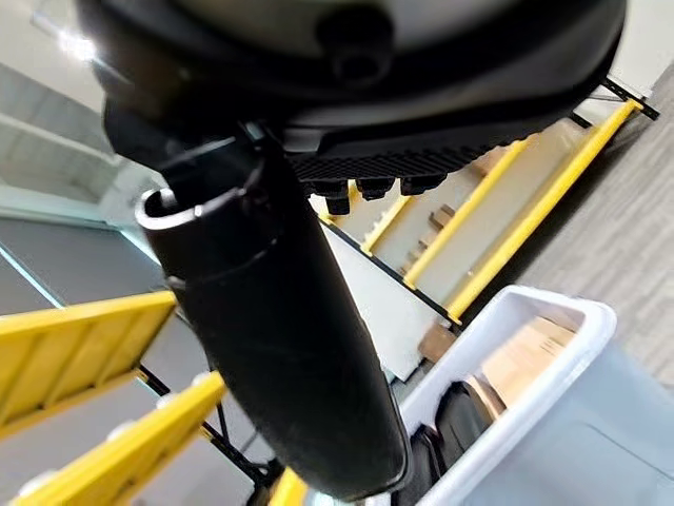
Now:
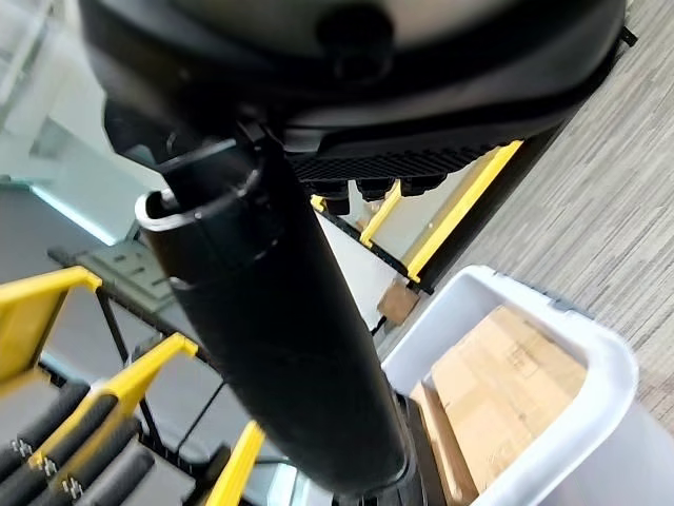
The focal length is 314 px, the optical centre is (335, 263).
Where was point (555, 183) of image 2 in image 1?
[587, 235]
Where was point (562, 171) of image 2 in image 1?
[593, 224]
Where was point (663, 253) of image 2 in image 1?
out of view
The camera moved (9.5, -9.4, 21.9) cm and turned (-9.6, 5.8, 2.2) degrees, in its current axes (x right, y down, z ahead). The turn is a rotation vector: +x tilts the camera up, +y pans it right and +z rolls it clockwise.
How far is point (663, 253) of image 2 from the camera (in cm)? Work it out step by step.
Same point in image 1: out of view, so can't triangulate
Depth by eye ≈ 74.4 cm
